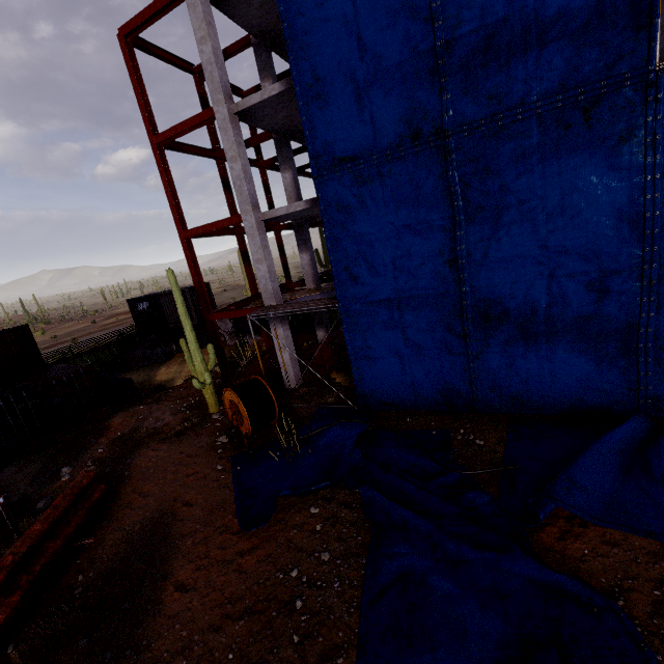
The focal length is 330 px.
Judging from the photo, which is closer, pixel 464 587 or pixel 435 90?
pixel 464 587

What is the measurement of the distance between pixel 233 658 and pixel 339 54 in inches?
524

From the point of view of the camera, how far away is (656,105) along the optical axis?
6.90 meters

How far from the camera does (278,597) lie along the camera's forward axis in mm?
6148

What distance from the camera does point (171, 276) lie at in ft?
43.1

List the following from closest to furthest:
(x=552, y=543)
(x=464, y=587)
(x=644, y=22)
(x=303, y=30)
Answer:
(x=464, y=587), (x=552, y=543), (x=644, y=22), (x=303, y=30)

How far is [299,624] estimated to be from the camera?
18.5 feet

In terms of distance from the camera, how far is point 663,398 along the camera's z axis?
8.42m

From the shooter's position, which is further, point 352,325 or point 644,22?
point 352,325

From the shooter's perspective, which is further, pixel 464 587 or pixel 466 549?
pixel 466 549

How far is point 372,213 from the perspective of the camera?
387 inches

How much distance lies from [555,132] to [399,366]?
23.9 feet

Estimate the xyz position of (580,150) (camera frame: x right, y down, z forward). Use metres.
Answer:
(5.68, -4.14, 7.59)

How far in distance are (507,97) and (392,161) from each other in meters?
2.93

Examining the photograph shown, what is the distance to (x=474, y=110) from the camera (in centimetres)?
812

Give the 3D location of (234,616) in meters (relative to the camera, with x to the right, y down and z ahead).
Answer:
(-1.75, 5.12, 5.97)

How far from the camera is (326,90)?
9.31m

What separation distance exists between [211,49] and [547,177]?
40.2ft

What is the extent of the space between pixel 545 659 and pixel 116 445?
14.5 meters

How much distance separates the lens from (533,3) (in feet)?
23.4

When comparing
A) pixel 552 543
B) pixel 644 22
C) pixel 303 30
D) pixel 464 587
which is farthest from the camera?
pixel 303 30

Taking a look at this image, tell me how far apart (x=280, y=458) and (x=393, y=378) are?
447 cm

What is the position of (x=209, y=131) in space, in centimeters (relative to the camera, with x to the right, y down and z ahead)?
(-652, -1065, 1761)
